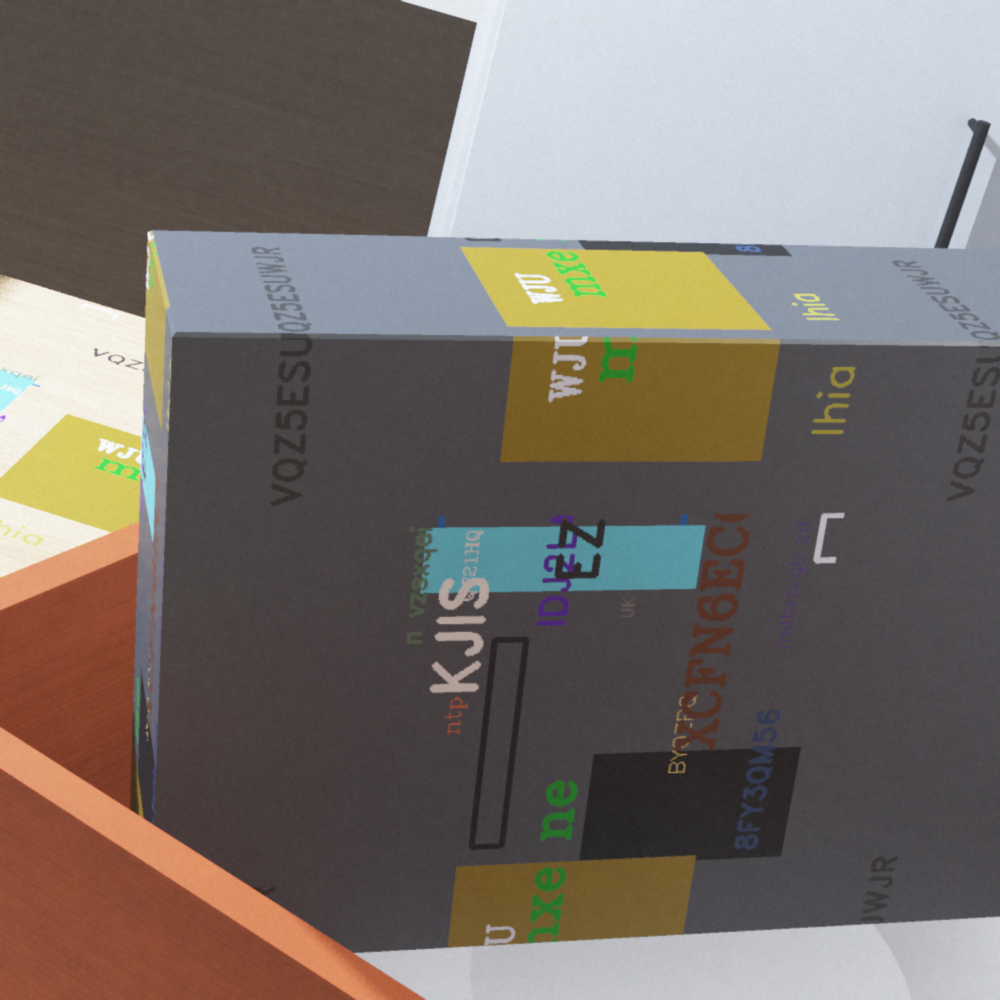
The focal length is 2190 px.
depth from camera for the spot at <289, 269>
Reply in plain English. Somewhere near 47.1cm.
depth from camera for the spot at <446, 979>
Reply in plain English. Somewhere near 53.6cm.
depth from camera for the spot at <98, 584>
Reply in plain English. Somewhere near 55.1cm.
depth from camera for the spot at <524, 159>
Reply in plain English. Somewhere near 177.7cm.
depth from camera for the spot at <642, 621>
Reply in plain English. Somewhere near 48.5cm.
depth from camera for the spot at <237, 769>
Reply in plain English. Somewhere near 47.9cm.
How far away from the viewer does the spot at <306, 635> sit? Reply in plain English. The depth is 46.8cm.
